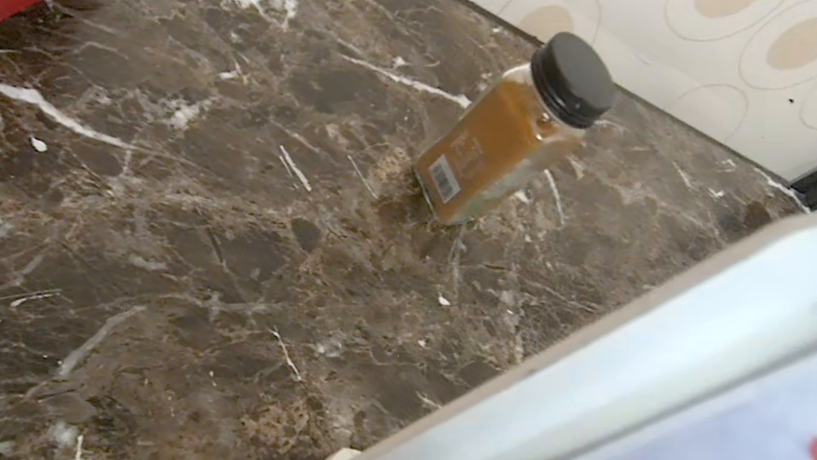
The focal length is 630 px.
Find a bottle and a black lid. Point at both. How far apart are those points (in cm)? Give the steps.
Bottle: pixel (525, 122), depth ≈ 30.2 cm
Black lid: pixel (576, 88), depth ≈ 28.6 cm
Offset in the image plane ≈ 2.2 cm
Depth offset = 30.2 - 28.6 = 1.6 cm
Distance = √(offset in the image plane² + depth offset²) = √(2.2² + 1.6²) = 2.7 cm
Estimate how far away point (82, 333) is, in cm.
23.6
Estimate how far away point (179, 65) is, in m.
0.31
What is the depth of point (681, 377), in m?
0.10
